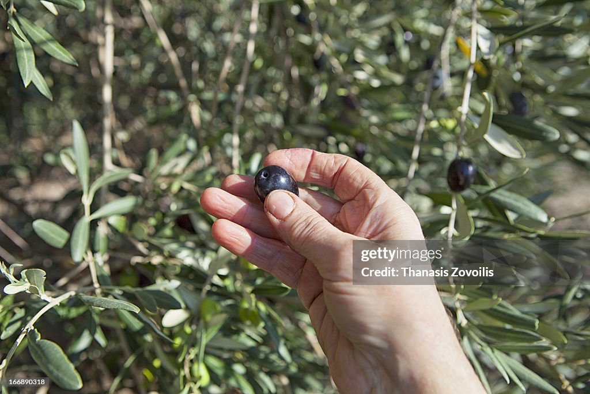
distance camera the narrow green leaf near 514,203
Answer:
around 0.470 m
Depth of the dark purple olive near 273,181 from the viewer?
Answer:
around 0.435 m
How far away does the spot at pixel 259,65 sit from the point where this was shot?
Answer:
around 0.610 m
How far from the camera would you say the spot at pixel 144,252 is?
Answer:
around 0.497 m
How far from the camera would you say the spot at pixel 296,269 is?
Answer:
around 0.456 m
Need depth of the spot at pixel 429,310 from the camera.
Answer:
around 0.398 m
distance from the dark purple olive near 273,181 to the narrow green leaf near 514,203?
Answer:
around 0.144 m
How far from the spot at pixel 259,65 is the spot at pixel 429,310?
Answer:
around 0.278 m
